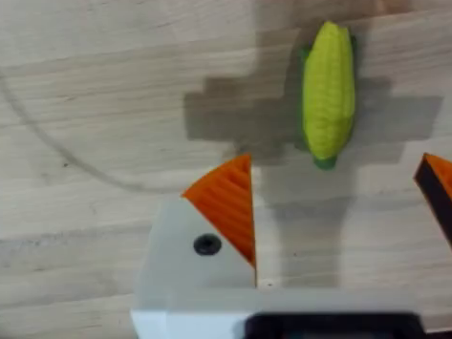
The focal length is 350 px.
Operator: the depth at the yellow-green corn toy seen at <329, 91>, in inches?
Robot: It's roughly 8.0 inches from the lens.
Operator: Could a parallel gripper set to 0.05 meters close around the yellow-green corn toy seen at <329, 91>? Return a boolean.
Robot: True
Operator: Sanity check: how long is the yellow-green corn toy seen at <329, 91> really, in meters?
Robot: Roughly 0.092 meters at its longest.
